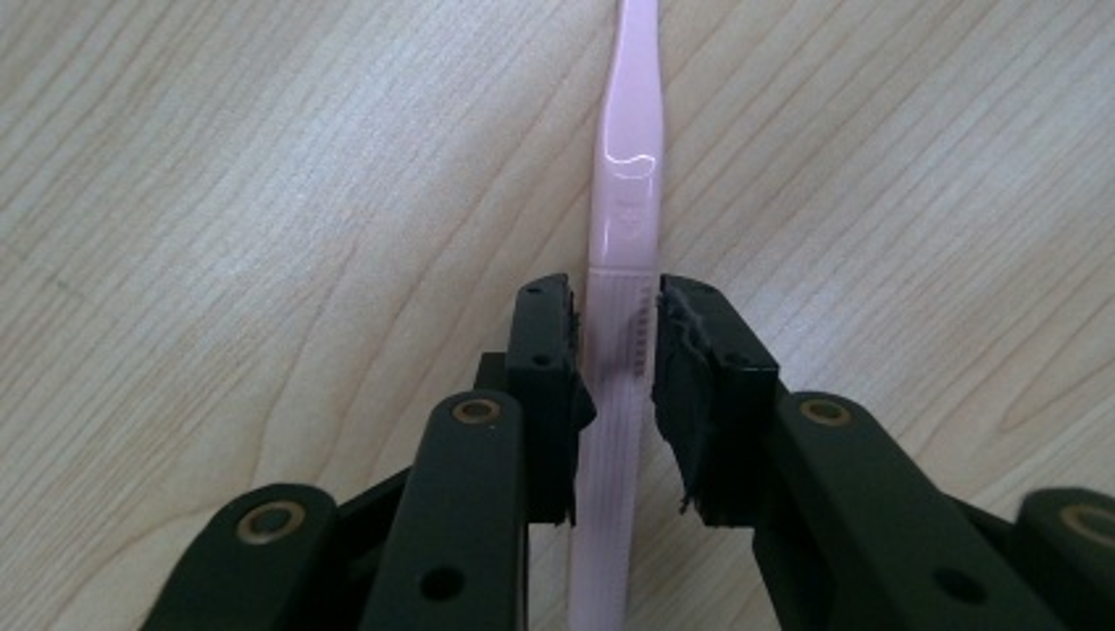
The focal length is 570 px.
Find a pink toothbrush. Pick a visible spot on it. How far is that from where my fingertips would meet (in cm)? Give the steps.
Where the fingertips would meet: pixel (608, 325), depth: about 11.2 cm
Pink toothbrush: pixel (627, 172), depth: about 10.4 cm
Ahead = object depth - fingertip depth = 10.4 - 11.2 = -0.8 cm
Right of the fingertips: about 0.3 cm
Down from the fingertips: about -2.8 cm
Straight-line distance = sqrt(ahead^2 + right^2 + down^2) = sqrt((-0.8)^2 + 0.3^2 + (-2.8)^2) = 2.9 cm
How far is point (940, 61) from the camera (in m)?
0.11
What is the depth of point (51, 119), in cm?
9.9
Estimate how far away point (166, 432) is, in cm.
11.4
